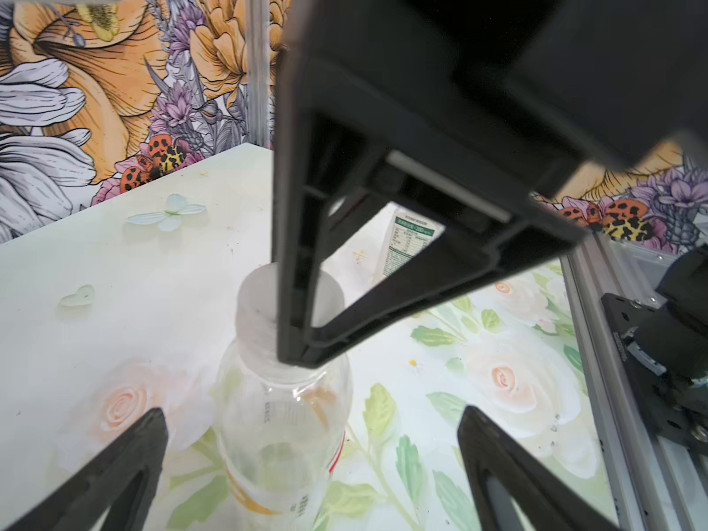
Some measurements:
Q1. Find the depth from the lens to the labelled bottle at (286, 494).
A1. about 13.3 centimetres

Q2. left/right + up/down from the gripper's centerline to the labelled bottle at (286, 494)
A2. 1.4 centimetres to the left, then 6.1 centimetres down

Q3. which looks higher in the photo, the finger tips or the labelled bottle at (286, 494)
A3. the finger tips

